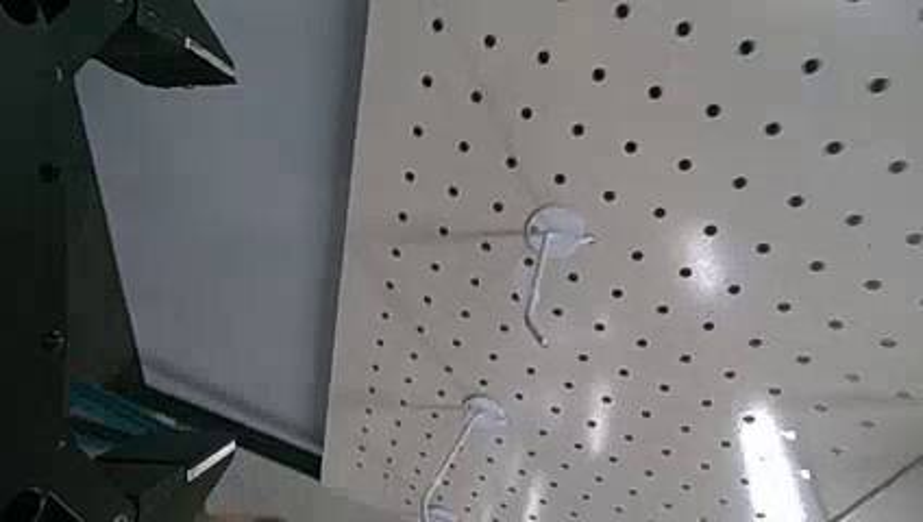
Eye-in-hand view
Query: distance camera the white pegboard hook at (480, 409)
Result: 14.8 inches
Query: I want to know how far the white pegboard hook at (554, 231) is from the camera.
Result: 11.1 inches
